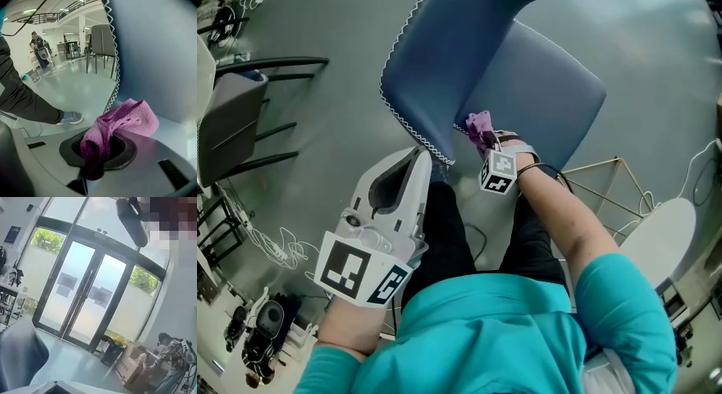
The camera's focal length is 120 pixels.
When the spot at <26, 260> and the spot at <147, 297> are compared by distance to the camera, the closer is the spot at <26, 260>.
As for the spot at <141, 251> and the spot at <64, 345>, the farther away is the spot at <141, 251>.
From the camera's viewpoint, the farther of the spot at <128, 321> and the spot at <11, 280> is the spot at <128, 321>.
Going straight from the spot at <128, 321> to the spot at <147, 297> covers 0.81 m.
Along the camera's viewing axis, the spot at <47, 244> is 2.81 m out.
